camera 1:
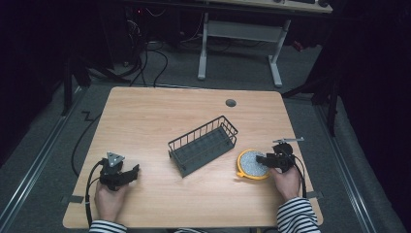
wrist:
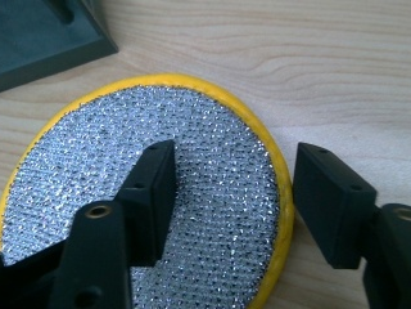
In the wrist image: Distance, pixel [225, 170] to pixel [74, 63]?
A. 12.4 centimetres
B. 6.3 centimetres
A. 12.4 centimetres
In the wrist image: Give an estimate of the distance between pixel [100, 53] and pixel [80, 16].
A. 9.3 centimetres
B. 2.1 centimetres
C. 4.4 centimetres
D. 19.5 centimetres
B. 2.1 centimetres
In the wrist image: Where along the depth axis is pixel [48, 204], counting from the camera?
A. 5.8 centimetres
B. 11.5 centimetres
B. 11.5 centimetres
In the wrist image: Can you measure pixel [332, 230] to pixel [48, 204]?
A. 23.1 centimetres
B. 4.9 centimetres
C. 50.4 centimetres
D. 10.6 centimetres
D. 10.6 centimetres
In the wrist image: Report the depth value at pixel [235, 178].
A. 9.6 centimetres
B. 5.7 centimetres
A. 9.6 centimetres
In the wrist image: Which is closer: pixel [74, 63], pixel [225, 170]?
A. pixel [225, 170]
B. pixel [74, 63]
A. pixel [225, 170]
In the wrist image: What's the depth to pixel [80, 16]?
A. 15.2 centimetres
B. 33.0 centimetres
A. 15.2 centimetres
